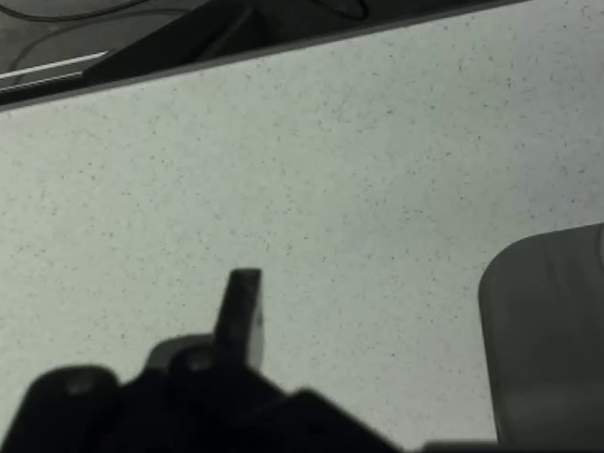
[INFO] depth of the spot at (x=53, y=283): 49.4 cm
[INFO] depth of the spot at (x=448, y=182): 44.5 cm
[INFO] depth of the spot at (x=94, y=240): 47.8 cm
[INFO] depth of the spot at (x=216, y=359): 11.8 cm
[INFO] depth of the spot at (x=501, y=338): 66.5 cm
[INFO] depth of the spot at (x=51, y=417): 10.2 cm
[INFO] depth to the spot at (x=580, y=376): 67.9 cm
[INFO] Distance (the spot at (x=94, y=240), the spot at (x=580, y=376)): 48.7 cm
